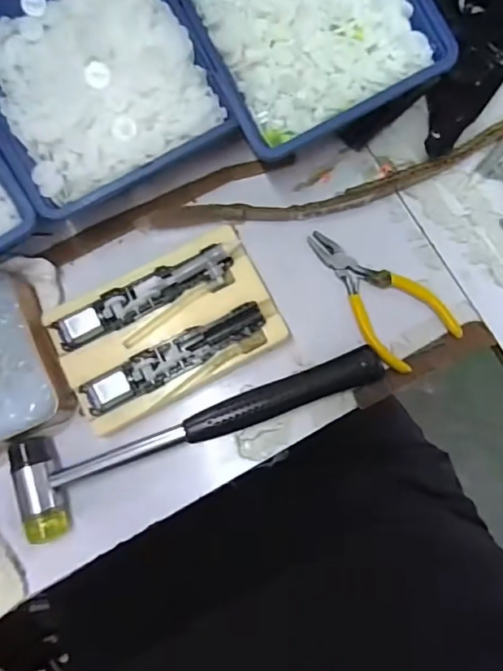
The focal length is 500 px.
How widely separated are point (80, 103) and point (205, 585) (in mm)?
367

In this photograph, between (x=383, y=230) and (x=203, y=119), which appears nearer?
(x=203, y=119)

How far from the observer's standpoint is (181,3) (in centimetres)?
31.2

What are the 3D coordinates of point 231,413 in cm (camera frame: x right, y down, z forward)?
(-1.2, 4.9, 32.4)

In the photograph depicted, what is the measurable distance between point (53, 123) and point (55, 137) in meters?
0.010

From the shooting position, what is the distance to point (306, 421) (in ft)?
1.093

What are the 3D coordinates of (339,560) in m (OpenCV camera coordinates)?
(0.074, 0.188, 0.428)

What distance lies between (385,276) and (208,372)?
0.449 feet

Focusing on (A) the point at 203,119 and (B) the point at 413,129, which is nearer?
(A) the point at 203,119

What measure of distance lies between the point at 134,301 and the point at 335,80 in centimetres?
19.4

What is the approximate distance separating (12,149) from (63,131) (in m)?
0.034

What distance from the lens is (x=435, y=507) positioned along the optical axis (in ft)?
1.344

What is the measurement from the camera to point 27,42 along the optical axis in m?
0.340

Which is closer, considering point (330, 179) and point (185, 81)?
point (185, 81)

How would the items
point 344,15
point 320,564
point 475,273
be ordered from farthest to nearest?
point 320,564
point 475,273
point 344,15

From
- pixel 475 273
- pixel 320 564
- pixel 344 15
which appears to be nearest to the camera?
pixel 344 15

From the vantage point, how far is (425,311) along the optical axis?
1.108ft

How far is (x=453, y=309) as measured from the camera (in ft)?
1.119

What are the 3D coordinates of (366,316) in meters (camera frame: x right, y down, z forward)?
(0.079, -0.013, 0.339)

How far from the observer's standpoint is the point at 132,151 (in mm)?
316

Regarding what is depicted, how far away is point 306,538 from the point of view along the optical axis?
440 mm

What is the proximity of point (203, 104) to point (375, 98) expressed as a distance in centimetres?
11.0

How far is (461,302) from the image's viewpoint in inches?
13.44
